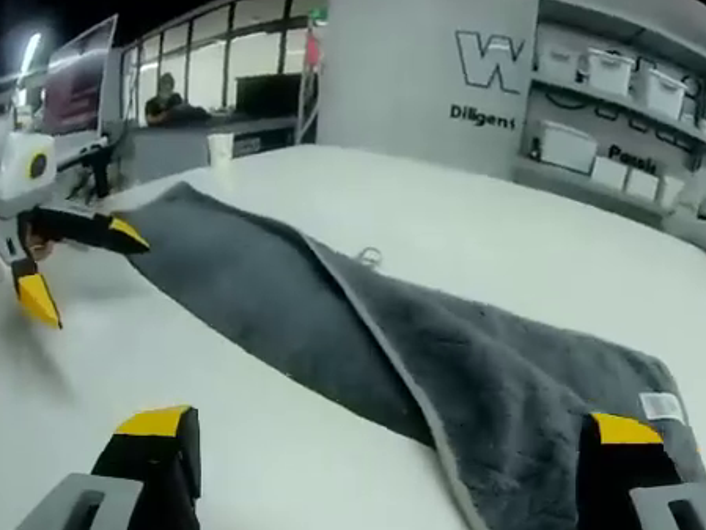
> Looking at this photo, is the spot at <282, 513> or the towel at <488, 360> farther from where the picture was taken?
the towel at <488, 360>
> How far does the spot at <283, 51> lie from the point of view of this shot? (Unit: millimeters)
roughly 3234 mm
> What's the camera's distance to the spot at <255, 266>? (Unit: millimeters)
roughly 340 mm
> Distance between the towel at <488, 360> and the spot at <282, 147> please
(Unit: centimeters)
roughly 280.3 cm
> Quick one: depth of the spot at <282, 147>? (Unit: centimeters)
roughly 269.3 cm
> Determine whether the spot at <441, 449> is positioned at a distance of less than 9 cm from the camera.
nope
